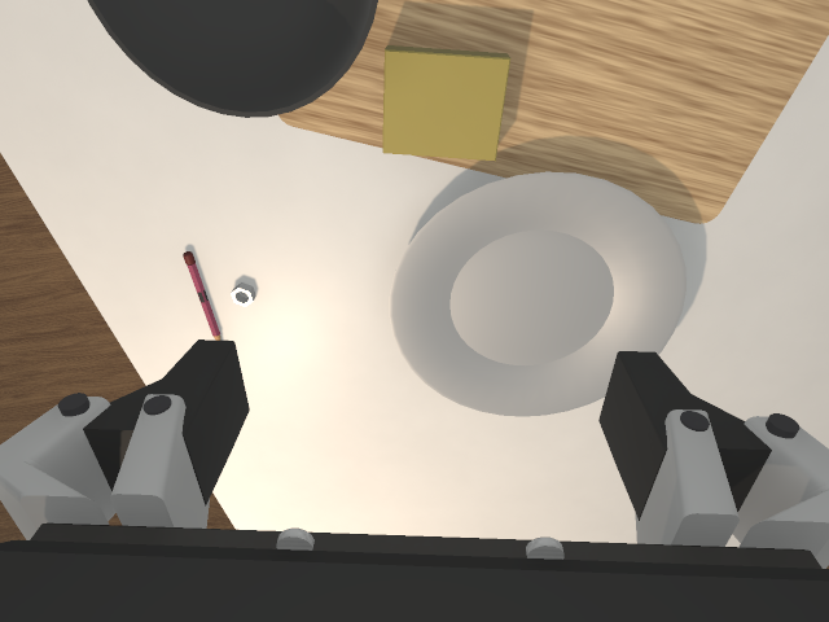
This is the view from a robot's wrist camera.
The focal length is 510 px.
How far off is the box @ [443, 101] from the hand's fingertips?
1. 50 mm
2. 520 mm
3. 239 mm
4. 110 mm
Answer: 3.
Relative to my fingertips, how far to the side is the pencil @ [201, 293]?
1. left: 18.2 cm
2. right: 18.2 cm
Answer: 1.
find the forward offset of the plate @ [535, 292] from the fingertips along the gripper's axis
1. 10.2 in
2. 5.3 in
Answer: 1.
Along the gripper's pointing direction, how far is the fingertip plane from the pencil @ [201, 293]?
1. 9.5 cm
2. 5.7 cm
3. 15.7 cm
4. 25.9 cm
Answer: 4.
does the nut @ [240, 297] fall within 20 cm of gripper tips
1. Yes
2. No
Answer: 2.
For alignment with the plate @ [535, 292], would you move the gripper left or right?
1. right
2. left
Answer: 1.
